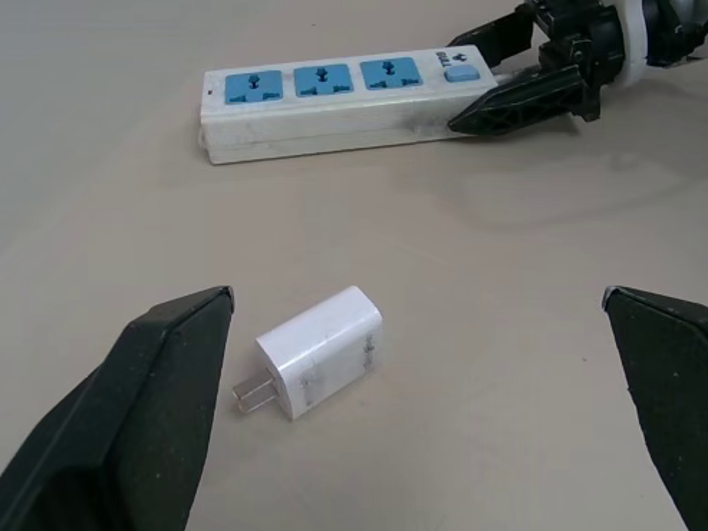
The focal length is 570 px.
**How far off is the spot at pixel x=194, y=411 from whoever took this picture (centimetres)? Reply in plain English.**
Looking through the camera, the spot at pixel x=194, y=411 is about 8.2 centimetres away.

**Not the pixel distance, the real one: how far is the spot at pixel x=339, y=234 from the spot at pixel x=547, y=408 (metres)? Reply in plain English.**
The Euclidean distance from the spot at pixel x=339, y=234 to the spot at pixel x=547, y=408 measures 0.135 metres.

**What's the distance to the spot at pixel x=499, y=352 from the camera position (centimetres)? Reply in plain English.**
In camera coordinates, the spot at pixel x=499, y=352 has a depth of 24.8 centimetres.

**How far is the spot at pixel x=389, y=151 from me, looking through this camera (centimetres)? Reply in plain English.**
From where the picture was taken, the spot at pixel x=389, y=151 is about 34.6 centimetres away.

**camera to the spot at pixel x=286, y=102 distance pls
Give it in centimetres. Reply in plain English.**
Along the camera's viewing axis, the spot at pixel x=286, y=102 is 32.6 centimetres out.

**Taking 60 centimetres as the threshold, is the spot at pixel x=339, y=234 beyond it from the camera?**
no

